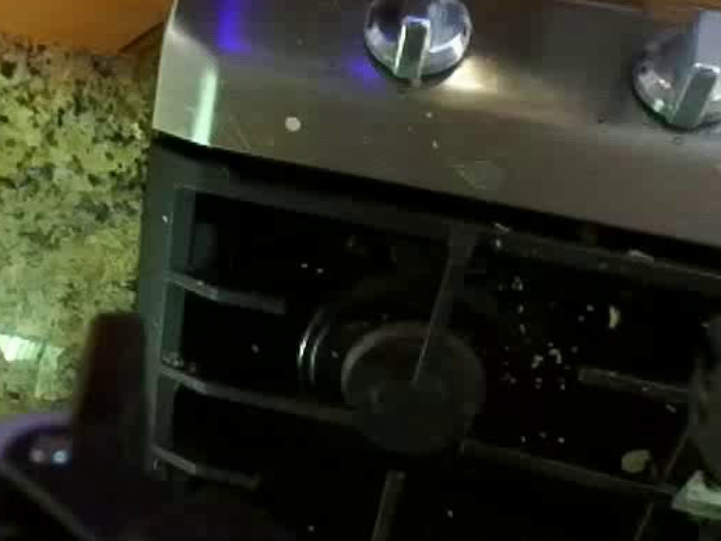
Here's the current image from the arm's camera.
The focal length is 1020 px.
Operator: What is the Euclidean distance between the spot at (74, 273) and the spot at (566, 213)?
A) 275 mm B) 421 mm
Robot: A
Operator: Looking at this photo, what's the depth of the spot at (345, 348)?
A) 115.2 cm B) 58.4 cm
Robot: B
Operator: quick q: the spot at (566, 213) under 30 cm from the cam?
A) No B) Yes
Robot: A
